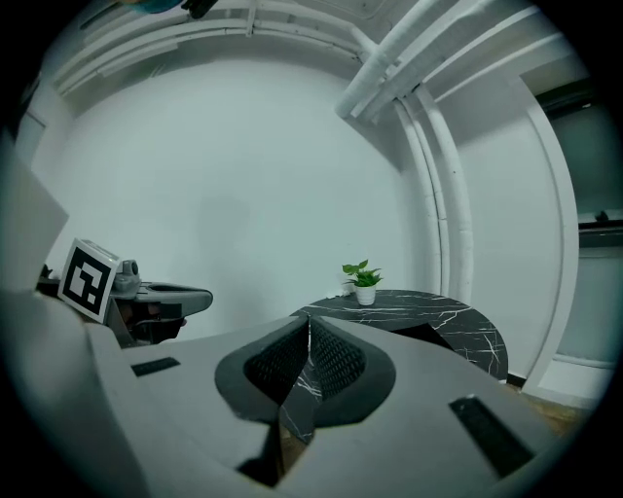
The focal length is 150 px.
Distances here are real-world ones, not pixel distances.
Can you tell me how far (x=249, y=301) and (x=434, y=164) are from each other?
1244mm

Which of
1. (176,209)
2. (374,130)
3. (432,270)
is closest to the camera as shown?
(176,209)

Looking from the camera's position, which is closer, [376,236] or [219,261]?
[219,261]

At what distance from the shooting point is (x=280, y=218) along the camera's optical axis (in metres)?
0.729

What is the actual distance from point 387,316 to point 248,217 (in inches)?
29.74

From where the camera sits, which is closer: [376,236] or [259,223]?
[259,223]

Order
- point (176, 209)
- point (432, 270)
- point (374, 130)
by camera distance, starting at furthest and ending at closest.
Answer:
point (374, 130)
point (432, 270)
point (176, 209)

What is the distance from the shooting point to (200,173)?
58.8 cm

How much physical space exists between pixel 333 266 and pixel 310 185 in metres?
0.478

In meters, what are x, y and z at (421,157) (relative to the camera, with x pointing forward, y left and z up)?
(0.670, -0.654, 0.533)

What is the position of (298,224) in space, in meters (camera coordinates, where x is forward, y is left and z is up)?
(0.759, 0.069, 0.118)

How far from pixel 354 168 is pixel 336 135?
0.869 feet

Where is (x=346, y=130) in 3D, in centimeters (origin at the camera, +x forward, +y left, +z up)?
(87.2, -24.4, 82.6)

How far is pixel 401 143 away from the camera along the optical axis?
944mm

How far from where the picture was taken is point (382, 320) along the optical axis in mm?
491

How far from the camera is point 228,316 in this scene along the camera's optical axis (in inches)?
24.95

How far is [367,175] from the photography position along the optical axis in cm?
91.7

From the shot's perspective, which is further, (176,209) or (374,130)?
(374,130)

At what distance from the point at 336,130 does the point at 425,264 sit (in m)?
1.146

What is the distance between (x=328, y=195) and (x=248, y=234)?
1.593ft

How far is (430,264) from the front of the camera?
0.742 metres

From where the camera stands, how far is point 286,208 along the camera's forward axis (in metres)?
0.740

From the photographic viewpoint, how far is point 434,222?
68.8 cm
